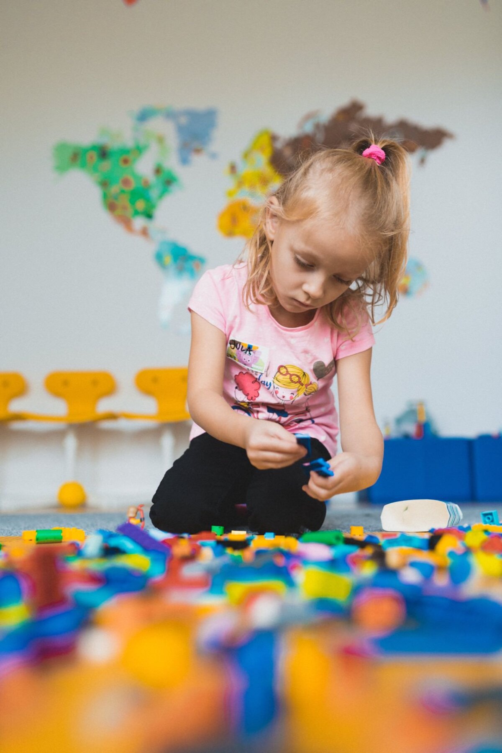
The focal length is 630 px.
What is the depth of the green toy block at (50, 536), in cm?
97.6
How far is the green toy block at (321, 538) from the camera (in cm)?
79.4
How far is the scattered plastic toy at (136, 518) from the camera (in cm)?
120.9
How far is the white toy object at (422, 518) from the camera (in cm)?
113.9
